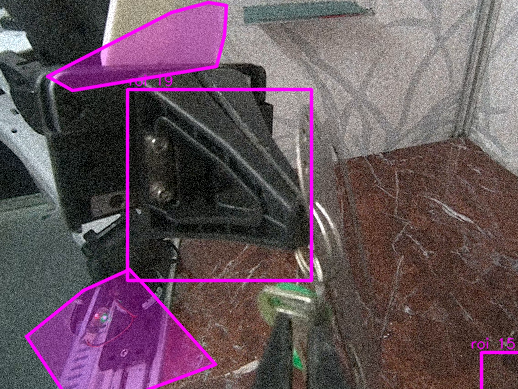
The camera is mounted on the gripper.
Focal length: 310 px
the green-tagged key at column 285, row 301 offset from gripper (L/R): left 0.2 cm
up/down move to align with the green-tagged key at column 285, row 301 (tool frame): up 0.9 cm
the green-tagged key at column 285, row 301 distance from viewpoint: 9.1 cm
